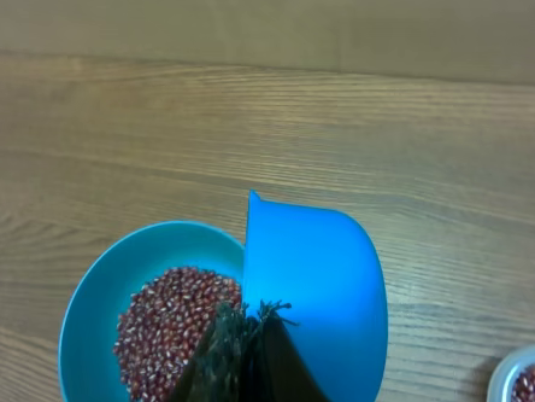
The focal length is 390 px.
Determine the left-right offset of the bowl at (170, 245) from the fingertips. Roughly is fine. Tell me briefly.
Answer: Something like 0.08 m to the left.
Robot self-check: advance 0.12 m in gripper direction; still short of the bowl at (170, 245)?
Answer: yes
